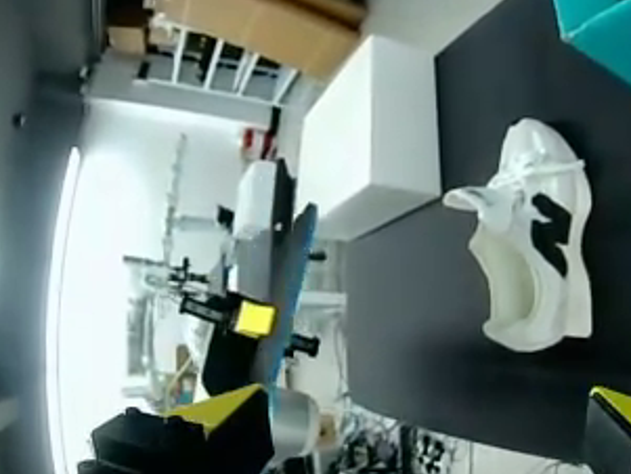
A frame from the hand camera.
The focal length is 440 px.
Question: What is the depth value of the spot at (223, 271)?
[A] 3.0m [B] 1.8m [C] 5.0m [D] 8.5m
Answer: [A]

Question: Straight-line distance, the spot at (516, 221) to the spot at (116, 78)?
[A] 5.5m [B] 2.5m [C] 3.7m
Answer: [A]

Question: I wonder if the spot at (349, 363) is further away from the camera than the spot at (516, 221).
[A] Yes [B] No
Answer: [A]

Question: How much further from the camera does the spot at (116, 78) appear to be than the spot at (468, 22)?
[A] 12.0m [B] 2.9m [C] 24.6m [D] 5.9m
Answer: [B]

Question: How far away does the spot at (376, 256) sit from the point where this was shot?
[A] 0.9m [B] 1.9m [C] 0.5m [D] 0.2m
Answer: [A]

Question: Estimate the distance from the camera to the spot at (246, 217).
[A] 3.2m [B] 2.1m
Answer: [B]

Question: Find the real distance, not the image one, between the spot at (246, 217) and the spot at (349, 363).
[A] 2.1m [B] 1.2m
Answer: [B]

